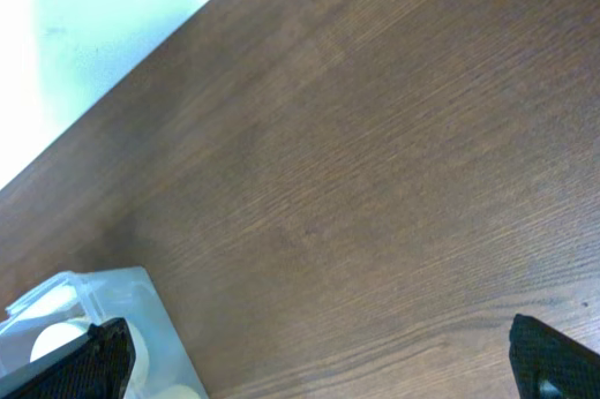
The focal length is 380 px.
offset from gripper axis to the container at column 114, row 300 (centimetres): 20.4 to the left, 17.9 down
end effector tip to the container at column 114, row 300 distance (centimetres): 35.7
